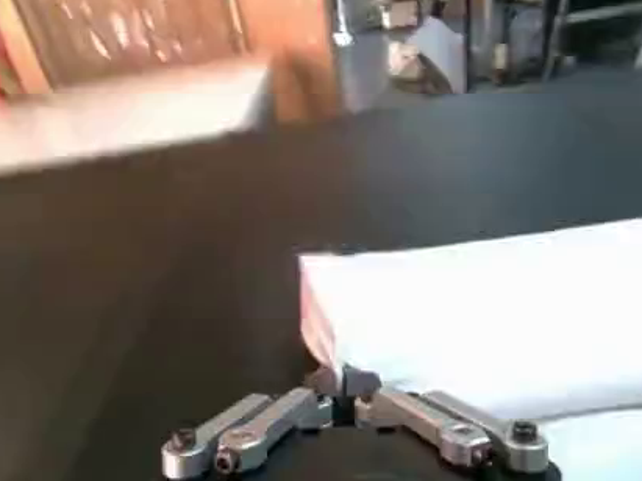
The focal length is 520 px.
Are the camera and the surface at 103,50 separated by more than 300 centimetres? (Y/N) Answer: N
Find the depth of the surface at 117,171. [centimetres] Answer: about 56.3 centimetres
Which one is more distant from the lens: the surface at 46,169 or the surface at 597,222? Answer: the surface at 46,169
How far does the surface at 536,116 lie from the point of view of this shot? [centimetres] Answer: about 50.9 centimetres
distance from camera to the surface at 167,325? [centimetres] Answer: about 30.5 centimetres
